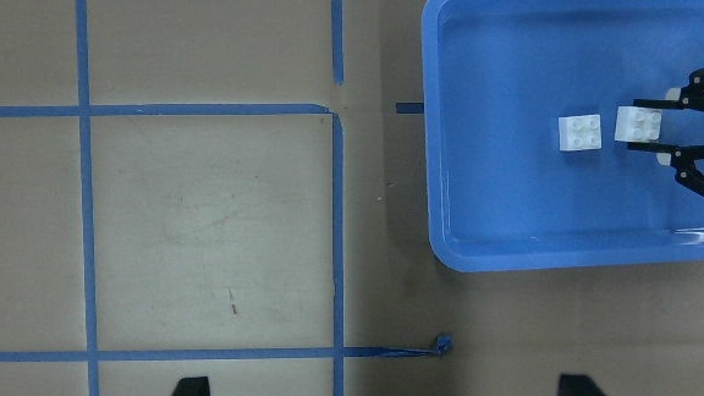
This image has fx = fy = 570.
distance from the tray @ (526,53) to the white block @ (579,132) - 0.09 m.
the white block @ (579,132) measured width - 0.04 m.
